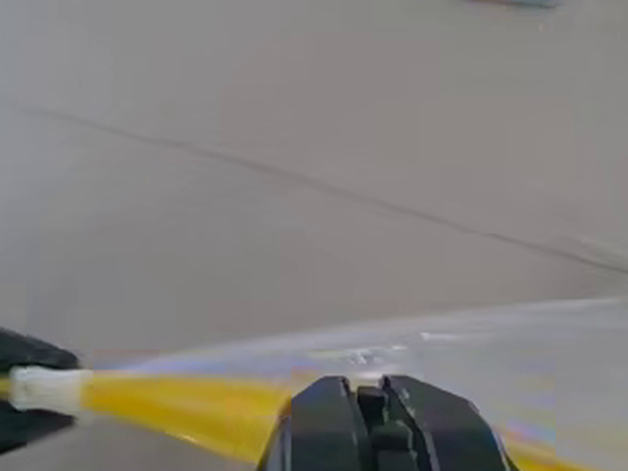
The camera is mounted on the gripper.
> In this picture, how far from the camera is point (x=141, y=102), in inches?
It's roughly 16 inches from the lens.
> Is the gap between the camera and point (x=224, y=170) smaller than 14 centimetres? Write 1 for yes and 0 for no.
0
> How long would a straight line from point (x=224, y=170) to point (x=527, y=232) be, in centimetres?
Somewhere around 13 centimetres.
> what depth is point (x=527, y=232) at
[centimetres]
About 30 centimetres.
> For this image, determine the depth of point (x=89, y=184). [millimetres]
That's 354 millimetres.
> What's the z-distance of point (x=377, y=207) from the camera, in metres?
Roughly 0.32 metres.
